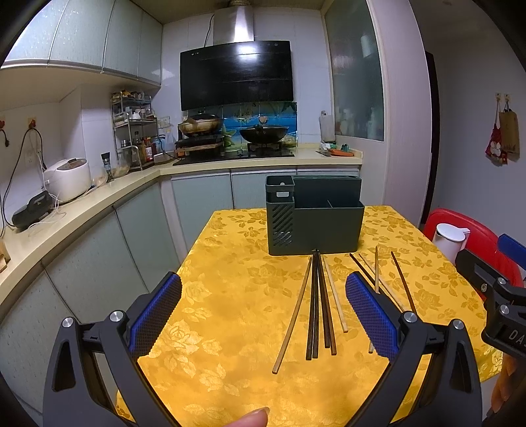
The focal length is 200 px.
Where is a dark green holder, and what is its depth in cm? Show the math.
Position in the image: (311, 212)
Endpoints: (314, 176), (316, 249)
Size in the image = sqrt((316 - 314)**2 + (249 - 176)**2) = 73 px
Actual size ~ 16.1 cm
Distance from the camera = focal length * actual size / size in the image = 200 * 16.1 / 73 = 44.1 cm
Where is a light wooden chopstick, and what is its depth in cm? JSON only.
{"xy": [388, 288], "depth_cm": 31.5}
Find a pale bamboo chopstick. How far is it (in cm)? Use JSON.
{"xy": [305, 278], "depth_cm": 37.2}
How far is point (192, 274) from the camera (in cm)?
40.0
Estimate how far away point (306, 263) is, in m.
0.420
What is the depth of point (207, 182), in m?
1.112
